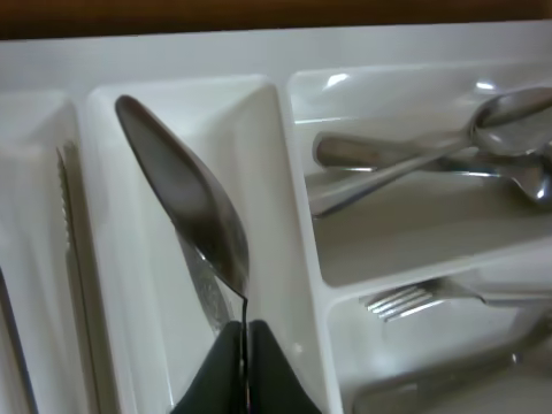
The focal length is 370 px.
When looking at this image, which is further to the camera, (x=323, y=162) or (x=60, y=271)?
(x=323, y=162)

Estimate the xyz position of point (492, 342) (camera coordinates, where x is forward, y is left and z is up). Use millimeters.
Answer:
(245, -137, -86)

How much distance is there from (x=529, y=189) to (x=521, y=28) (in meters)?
0.10

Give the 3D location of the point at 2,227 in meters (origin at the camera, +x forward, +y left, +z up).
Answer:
(0.169, 0.131, -0.010)

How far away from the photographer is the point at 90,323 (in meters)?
0.18

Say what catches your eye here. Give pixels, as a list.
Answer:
- spoon (185,196)

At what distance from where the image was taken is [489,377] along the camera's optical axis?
23.9cm

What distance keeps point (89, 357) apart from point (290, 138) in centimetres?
14.4

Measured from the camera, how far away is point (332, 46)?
0.17 m

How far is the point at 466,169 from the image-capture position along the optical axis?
0.783ft

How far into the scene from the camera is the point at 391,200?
0.23 metres

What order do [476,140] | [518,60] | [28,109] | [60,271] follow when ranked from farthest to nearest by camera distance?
[476,140] > [518,60] > [60,271] > [28,109]

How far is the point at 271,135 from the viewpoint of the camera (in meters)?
0.17

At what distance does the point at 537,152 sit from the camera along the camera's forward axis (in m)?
0.24

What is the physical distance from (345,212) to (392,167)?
0.123 ft

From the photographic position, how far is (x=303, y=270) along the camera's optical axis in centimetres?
16.4

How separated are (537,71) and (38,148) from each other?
0.910 ft

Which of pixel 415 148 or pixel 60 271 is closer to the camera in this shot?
pixel 60 271
